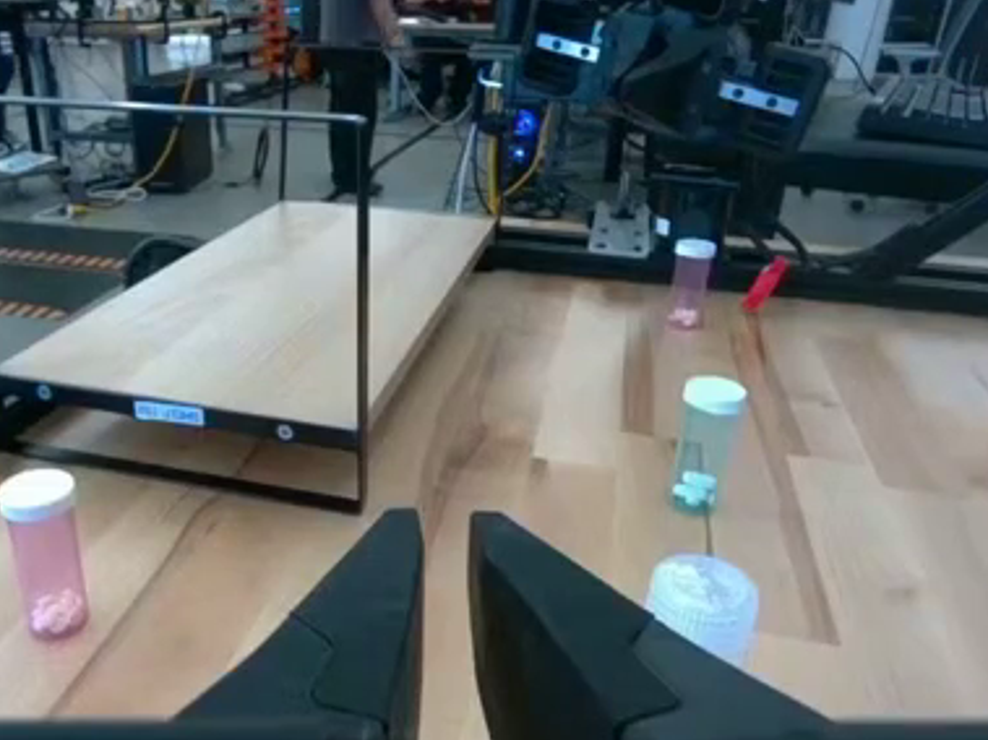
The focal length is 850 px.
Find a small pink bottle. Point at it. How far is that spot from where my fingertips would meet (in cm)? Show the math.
Where the fingertips would meet: pixel (448, 546), depth ≈ 11.0 cm
Small pink bottle: pixel (35, 493), depth ≈ 31.4 cm
Ahead = object depth - fingertip depth = 31.4 - 11.0 = 20.4 cm
Right of the fingertips ≈ -13.5 cm
Down from the fingertips ≈ 1.6 cm
Total distance = √(ahead² + right² + down²) = √(20.4² + (-13.5)² + 1.6²) = 24.5 cm
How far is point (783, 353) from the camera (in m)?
0.559
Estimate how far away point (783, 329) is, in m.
0.585
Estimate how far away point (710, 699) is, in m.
0.061
